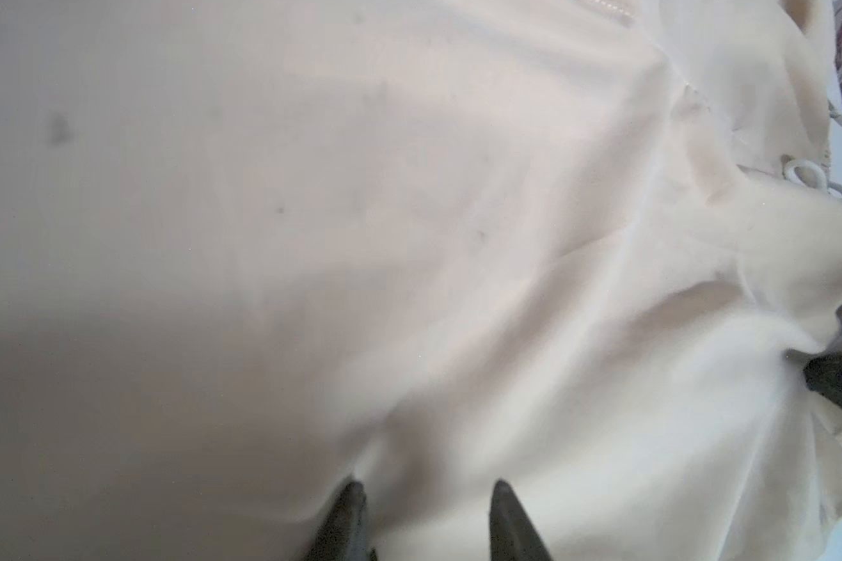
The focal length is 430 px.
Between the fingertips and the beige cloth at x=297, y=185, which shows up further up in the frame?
In the frame, the beige cloth at x=297, y=185 appears further up.
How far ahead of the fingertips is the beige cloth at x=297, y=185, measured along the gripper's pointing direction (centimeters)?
That'd be 3.1 cm.
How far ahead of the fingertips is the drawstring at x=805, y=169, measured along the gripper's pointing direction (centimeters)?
That'd be 20.8 cm.
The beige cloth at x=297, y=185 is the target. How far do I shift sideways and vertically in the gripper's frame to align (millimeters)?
Go 27 mm to the left and 58 mm up.
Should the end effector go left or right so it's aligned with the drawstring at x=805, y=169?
From what I can see, right.
